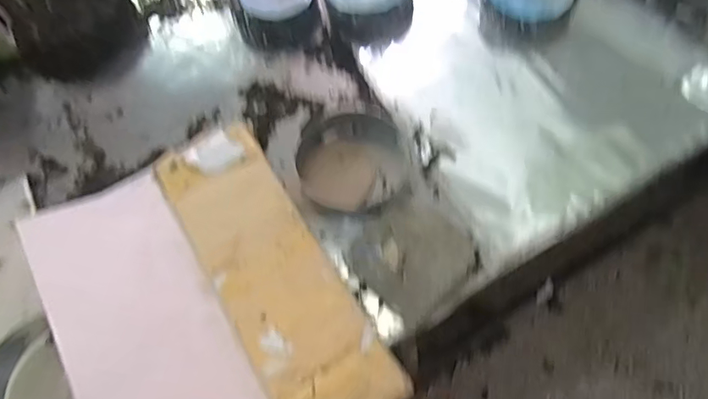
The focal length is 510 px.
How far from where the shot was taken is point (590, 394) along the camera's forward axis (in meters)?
1.280

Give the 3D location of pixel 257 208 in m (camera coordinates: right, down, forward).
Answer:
(-0.146, 0.013, 0.793)

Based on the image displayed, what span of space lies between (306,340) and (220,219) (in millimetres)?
227

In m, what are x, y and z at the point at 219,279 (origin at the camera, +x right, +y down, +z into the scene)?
(-0.190, 0.113, 0.755)

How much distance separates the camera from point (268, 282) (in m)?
0.747

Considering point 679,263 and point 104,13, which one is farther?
point 679,263

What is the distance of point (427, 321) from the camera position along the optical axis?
72.2 centimetres

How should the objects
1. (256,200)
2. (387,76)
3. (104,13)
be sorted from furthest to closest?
(104,13) > (387,76) > (256,200)

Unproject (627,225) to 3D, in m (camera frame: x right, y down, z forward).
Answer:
(0.775, 0.074, 1.421)

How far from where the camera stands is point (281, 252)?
763 mm

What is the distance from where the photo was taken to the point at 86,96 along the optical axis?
100.4 cm

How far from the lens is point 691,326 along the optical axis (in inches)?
52.82

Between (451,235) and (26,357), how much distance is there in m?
0.623

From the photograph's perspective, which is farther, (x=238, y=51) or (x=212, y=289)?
(x=238, y=51)

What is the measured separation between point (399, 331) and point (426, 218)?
0.169 m

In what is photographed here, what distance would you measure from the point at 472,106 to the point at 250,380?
0.557m

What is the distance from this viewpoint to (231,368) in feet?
2.273

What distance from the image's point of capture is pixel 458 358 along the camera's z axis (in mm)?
1340

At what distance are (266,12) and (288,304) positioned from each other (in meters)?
0.560

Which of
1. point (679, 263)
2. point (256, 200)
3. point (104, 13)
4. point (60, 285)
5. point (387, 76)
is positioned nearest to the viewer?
point (60, 285)

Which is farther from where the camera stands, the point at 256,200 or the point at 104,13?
the point at 104,13

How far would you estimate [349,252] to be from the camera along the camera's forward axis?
2.476ft

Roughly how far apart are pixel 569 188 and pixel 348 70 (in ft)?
1.445
